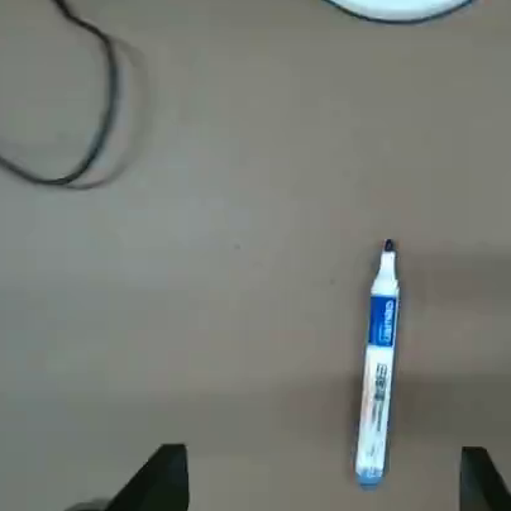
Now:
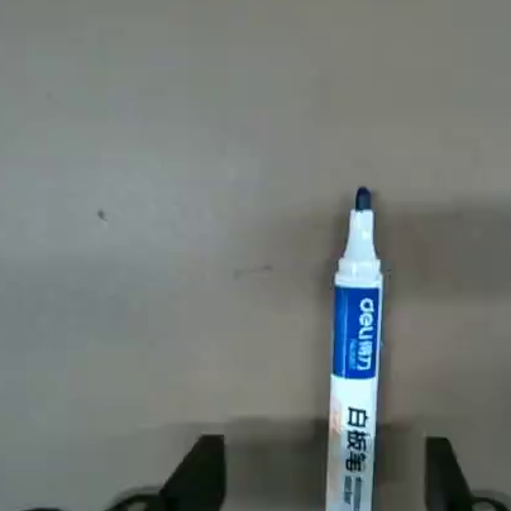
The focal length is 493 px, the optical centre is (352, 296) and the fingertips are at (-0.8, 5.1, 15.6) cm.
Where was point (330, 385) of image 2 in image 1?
[366, 351]
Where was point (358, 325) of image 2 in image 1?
[383, 317]
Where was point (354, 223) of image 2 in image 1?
[383, 259]
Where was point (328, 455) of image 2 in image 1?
[361, 393]
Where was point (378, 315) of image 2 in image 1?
[396, 310]
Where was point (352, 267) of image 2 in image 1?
[380, 284]
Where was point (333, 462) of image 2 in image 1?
[364, 397]
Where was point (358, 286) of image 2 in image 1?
[384, 295]
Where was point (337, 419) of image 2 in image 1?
[368, 371]
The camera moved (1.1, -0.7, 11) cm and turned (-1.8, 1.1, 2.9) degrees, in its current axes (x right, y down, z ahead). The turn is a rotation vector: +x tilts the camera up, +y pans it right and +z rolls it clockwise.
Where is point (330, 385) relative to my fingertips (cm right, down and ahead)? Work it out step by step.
Same point in image 1: (366, 351)
Lens distortion: small
Corrected for the turn = (366, 351) rotated by (1.8, -1.1, -2.9) degrees = (359, 335)
Disparity in y = 335 - 385 = -50 px
Pixels from centre = 335 - 296 = 39 px
Depth = (focal length * move down - pixels from centre * move ahead) / disparity = (493 * (-0.7) - 39 * 11) / (-50) = (-345.1 - 429) / (-50) = -774.1 / (-50) = 15.5 cm
Right of the camera = (x - centre x) * depth / focal length = (330 - 352) * 15.5 / 493 = -0.7 cm
Down from the camera = (y - centre y) * depth / focal length = (385 - 296) * 15.5 / 493 = 2.8 cm
Offset = (right, down, depth) - fingertips = (-0.7, 2.8, 15.5) - (-0.8, 5.1, 15.6) = (0.1, -2.3, -0.1) cm
Between the fingers? no
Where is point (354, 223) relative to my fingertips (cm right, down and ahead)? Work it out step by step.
Same point in image 1: (383, 259)
Lens distortion: small, but the shift is too small to rely on once the turn is undone
Estimated depth: about 14.7 cm
Right of the camera = (x - centre x) * depth / focal length = (354 - 352) * 14.7 / 493 = 0.1 cm
Down from the camera = (y - centre y) * depth / focal length = (223 - 296) * 14.7 / 493 = -2.2 cm
Offset = (right, down, depth) - fingertips = (0.1, -2.2, 14.7) - (-0.8, 5.1, 15.6) = (0.9, -7.3, -0.9) cm
Between the fingers? no
